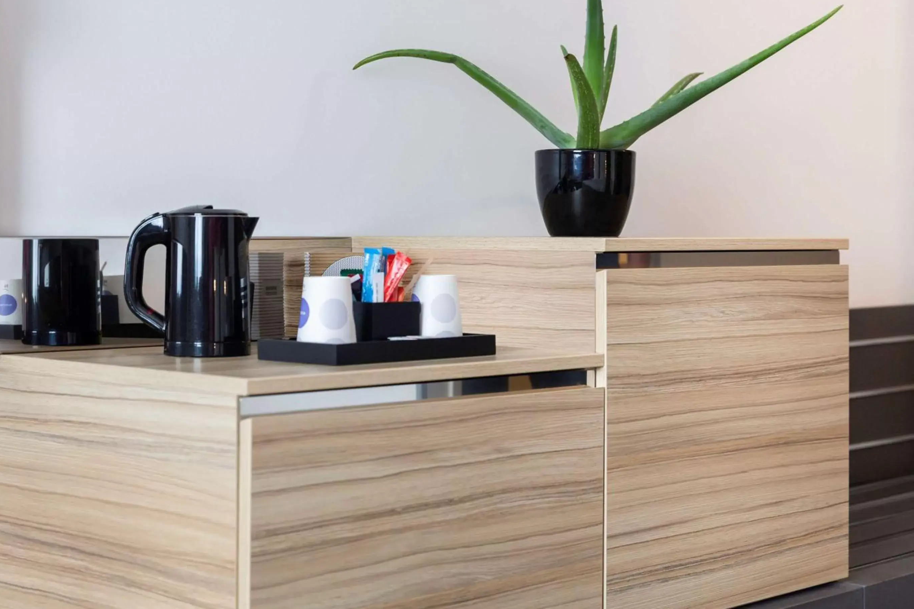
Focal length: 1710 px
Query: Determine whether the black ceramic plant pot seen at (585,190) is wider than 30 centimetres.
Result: No.
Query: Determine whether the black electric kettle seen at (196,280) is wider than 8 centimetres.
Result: Yes.
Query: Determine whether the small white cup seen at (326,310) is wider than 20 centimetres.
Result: No.
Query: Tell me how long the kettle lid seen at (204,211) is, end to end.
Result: 0.107 metres.
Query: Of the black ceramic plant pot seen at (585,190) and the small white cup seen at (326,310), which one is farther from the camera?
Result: The black ceramic plant pot.
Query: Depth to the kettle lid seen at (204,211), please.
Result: 2.194 metres.
